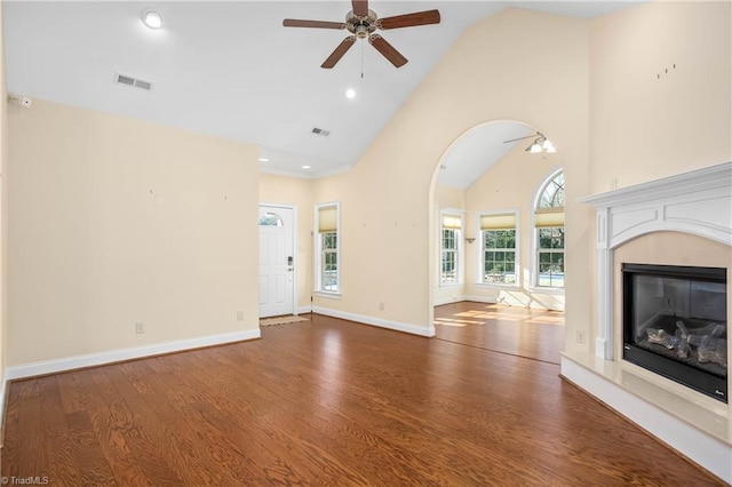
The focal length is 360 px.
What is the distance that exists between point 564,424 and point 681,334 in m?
1.20

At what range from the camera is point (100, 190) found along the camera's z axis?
4.07 meters

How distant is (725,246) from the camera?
2320 millimetres

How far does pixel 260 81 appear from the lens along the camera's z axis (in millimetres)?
4367

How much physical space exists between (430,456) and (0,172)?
3438 mm

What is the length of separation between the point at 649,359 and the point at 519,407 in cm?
114

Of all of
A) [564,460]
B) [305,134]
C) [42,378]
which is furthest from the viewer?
[305,134]

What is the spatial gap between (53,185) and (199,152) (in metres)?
1.61

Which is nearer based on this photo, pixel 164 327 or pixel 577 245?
pixel 577 245

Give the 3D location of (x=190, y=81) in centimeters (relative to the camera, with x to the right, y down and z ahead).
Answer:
(-199, -183, 406)

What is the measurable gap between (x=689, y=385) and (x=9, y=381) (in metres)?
5.89

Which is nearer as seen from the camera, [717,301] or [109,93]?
[717,301]

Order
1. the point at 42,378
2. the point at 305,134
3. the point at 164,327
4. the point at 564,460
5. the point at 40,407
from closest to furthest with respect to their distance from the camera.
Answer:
the point at 564,460 < the point at 40,407 < the point at 42,378 < the point at 164,327 < the point at 305,134

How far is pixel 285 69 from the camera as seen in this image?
4.32 meters

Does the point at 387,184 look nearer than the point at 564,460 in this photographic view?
No

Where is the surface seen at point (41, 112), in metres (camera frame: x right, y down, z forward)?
(-3.38, -1.36, 3.74)

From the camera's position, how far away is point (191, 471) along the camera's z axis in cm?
211

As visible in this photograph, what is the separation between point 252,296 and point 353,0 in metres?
4.04

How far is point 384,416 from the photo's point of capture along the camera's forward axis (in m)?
2.78

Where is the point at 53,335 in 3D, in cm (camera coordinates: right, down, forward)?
(-327, 96, 376)

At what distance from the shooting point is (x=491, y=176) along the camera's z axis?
8.66m

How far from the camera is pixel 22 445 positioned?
2.39 metres

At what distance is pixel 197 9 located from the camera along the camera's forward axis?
3369mm
